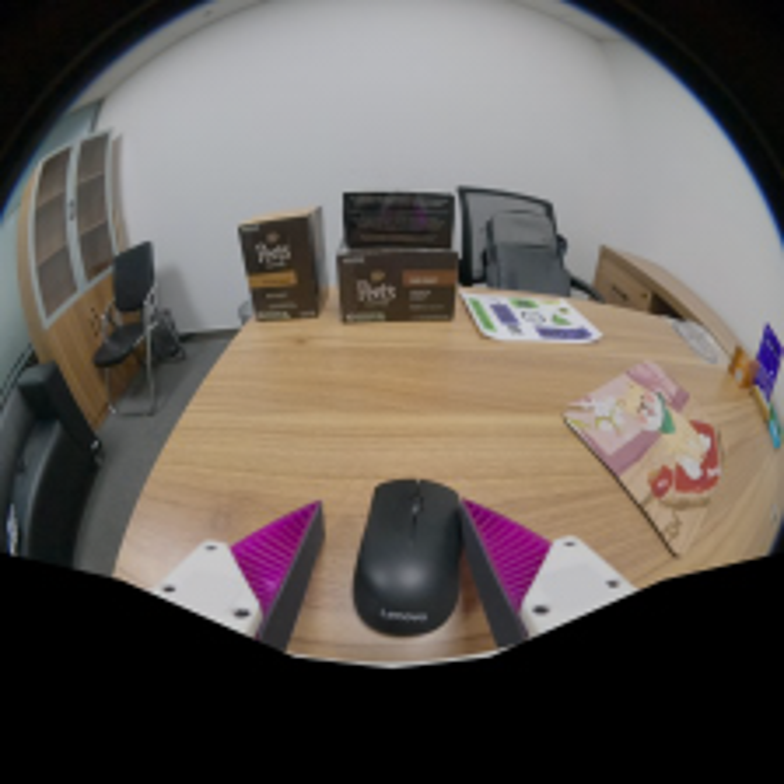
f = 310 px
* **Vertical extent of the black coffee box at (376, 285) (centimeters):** 9
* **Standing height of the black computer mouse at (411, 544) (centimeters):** 4
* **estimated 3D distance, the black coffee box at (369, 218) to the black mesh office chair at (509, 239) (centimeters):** 83
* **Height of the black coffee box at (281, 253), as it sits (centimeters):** 14
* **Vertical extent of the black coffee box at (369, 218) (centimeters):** 16
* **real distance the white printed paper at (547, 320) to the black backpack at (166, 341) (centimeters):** 207
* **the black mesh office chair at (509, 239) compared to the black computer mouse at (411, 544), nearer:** black computer mouse
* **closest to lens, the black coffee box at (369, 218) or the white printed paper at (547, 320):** black coffee box
